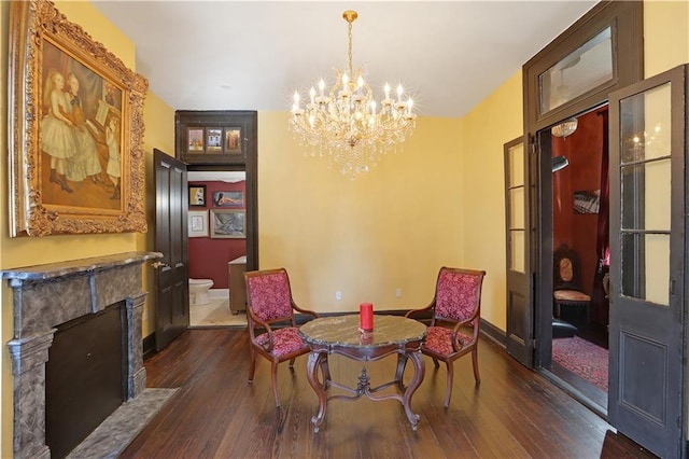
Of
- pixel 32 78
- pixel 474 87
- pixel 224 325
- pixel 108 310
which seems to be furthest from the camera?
pixel 224 325

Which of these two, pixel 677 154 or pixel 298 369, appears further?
pixel 298 369

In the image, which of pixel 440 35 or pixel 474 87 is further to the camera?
pixel 474 87

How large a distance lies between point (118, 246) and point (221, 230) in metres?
4.24

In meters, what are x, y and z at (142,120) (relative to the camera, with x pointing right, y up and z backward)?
(-1.80, 0.97, -2.92)

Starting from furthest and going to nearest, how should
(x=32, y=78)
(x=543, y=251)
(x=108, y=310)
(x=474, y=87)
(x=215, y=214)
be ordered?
1. (x=215, y=214)
2. (x=474, y=87)
3. (x=543, y=251)
4. (x=108, y=310)
5. (x=32, y=78)

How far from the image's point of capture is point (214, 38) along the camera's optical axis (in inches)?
112

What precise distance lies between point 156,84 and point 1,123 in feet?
7.89

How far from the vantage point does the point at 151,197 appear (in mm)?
3885

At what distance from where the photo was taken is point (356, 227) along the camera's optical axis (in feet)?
15.8

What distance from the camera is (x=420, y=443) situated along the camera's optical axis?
2.14 m

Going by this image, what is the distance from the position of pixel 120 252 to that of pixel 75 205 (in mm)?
653

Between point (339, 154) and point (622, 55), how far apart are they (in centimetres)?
307

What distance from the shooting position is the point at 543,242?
324cm

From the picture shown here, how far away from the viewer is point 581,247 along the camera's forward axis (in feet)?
15.3

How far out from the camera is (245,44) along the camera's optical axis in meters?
2.94

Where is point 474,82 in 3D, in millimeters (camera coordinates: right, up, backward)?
(1496, 1694, -3779)

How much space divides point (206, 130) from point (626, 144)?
4707 mm

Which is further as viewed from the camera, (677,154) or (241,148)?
(241,148)

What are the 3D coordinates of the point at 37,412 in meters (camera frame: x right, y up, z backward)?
(-1.71, -1.01, -1.82)

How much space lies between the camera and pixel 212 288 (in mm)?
6793

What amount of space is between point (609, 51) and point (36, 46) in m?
3.75

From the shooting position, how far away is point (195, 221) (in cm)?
685
